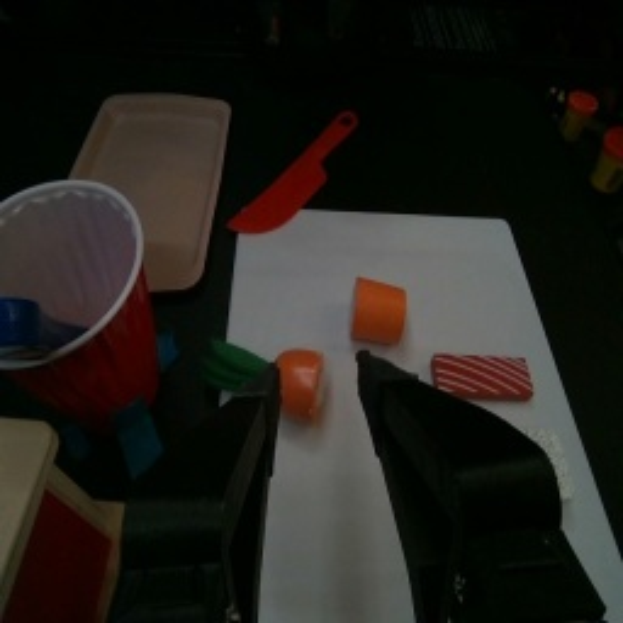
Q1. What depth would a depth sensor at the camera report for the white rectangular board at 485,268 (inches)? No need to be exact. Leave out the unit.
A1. 14

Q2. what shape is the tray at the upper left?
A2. rectangle with rounded corners

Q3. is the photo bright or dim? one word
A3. dim

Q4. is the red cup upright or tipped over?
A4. upright

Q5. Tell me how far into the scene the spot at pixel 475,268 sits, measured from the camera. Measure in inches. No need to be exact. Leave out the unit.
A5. 14

